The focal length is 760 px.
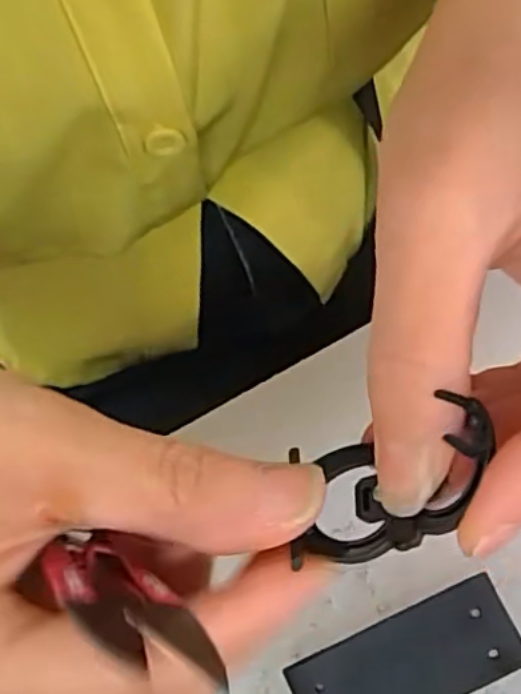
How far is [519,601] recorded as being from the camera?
0.191 meters

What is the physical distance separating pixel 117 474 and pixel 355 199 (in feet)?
0.788

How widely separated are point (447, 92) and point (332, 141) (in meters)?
0.201

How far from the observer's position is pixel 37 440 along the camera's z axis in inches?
5.85

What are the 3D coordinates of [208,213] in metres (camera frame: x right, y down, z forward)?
(-0.019, -0.054, 0.340)

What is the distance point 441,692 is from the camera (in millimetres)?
186

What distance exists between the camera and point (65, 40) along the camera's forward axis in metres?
0.230

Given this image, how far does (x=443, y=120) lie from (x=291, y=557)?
0.088m

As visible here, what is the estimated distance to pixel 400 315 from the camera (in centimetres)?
14.0

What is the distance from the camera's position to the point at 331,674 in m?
0.190

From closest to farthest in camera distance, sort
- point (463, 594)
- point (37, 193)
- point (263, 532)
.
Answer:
1. point (263, 532)
2. point (463, 594)
3. point (37, 193)

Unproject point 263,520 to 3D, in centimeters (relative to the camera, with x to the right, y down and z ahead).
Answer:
(0.1, 3.4, 14.5)

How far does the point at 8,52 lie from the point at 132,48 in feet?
0.107

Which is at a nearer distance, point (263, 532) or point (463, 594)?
point (263, 532)

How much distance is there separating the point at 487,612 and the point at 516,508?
8.0 centimetres

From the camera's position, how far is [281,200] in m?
0.337

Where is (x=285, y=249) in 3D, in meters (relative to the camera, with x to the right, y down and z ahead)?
(0.013, -0.041, 0.345)

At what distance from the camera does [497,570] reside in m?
0.193

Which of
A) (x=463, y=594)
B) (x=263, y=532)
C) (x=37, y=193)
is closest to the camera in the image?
(x=263, y=532)

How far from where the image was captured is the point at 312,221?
13.70 inches

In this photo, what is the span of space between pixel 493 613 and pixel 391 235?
0.353 feet
